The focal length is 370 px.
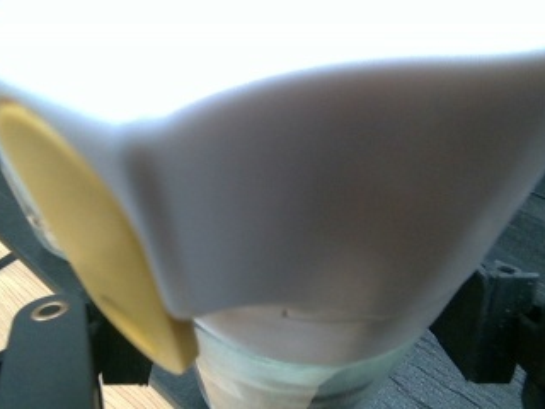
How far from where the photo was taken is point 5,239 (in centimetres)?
18.6

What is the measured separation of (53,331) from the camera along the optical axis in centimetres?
6.0

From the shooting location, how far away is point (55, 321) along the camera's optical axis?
0.205ft

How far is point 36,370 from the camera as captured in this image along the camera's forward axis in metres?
0.052

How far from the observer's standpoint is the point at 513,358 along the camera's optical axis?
7.8cm

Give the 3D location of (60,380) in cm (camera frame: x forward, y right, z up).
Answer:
(5.1, -3.0, -2.5)

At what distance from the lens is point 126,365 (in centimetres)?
7.4

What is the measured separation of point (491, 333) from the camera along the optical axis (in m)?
0.077

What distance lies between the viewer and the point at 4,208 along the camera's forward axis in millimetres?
200

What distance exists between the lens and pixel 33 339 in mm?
58
